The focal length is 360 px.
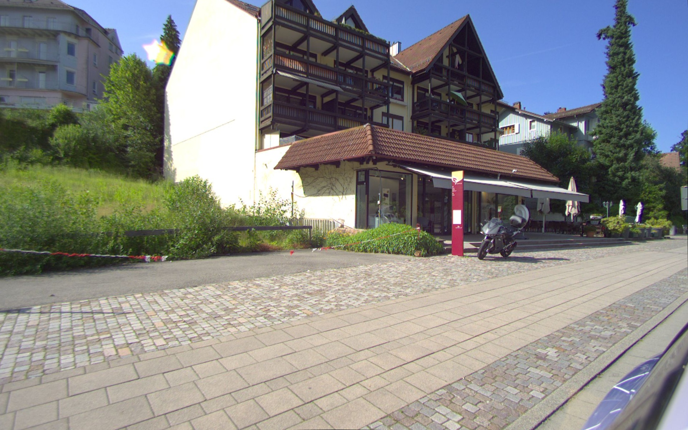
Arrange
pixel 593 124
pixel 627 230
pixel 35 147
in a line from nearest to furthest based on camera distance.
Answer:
pixel 627 230
pixel 35 147
pixel 593 124

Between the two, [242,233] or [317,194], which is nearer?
[242,233]

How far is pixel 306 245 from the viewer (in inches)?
549

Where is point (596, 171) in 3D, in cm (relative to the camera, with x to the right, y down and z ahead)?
(2381, -349, 3294)

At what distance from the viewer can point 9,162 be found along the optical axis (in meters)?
25.9

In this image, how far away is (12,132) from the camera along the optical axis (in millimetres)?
29150

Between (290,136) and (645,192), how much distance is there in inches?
1202

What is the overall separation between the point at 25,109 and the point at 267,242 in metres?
35.7

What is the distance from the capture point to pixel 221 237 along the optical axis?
1150cm

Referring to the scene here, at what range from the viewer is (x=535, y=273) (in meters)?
8.31

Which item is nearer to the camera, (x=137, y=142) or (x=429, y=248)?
(x=429, y=248)

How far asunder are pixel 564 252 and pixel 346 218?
842 centimetres

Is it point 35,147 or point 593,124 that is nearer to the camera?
point 35,147

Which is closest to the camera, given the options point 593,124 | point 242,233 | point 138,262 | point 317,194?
point 138,262

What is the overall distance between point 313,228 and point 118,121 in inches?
1013

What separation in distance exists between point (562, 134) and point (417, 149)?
27.5 meters

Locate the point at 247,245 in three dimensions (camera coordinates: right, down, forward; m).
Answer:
(-3.24, 1.18, 12.49)

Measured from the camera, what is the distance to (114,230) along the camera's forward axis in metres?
10.5

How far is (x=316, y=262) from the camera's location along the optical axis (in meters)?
9.17

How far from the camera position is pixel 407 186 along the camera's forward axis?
16403mm

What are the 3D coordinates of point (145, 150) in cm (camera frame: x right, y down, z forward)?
(-1914, -571, 3512)

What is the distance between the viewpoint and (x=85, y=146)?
3060 cm

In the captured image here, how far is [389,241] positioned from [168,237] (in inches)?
268
